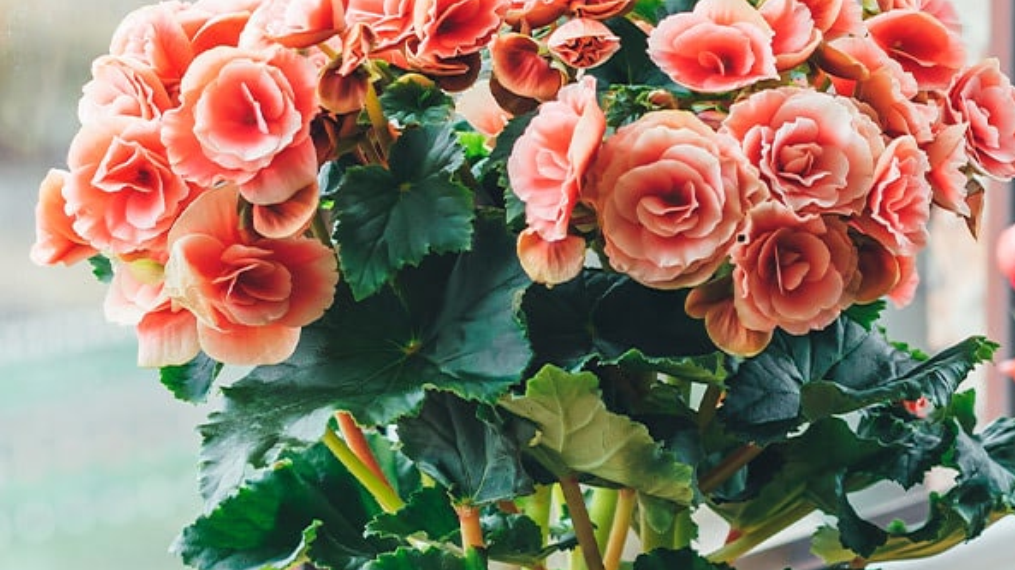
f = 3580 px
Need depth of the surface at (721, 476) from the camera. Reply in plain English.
The estimated depth of the surface at (721, 476) from the camera is 42 in.
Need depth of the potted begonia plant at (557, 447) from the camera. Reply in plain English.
The estimated depth of the potted begonia plant at (557, 447) from the camera is 40 in.
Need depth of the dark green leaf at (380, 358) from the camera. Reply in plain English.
The estimated depth of the dark green leaf at (380, 358) from the camera is 40 in.
